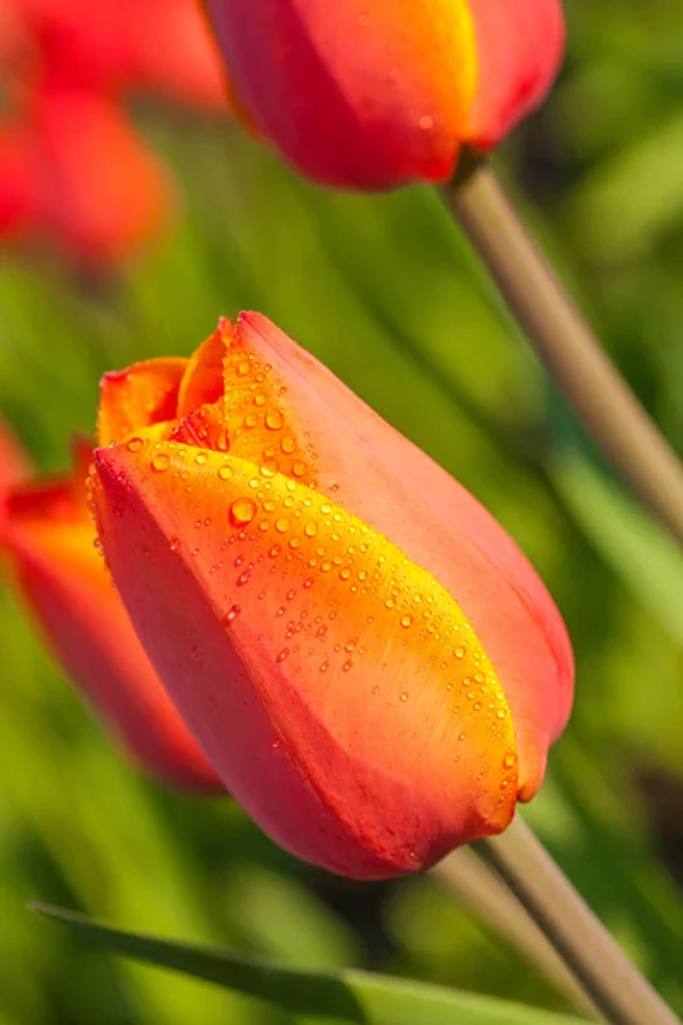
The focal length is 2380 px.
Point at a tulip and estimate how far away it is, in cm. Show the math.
Location: (328, 605)
Edges: (149, 364), (487, 831)
Apparent span = √((487 - 149)² + (831 - 364)²) = 576 px
Real span ≈ 6.1 cm
Distance = focal length · real span / apparent span = 2380 · 6.1 / 576 = 25.2 cm
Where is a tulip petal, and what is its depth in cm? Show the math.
Location: (429, 535)
Edges: (251, 313), (569, 709)
Apparent span = √((569 - 251)² + (709 - 313)²) = 508 px
Real span ≈ 5.5 cm
Distance = focal length · real span / apparent span = 2380 · 5.5 / 508 = 25.8 cm
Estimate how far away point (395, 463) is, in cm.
25.4
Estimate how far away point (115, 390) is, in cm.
25.9
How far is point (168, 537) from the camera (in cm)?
24.1
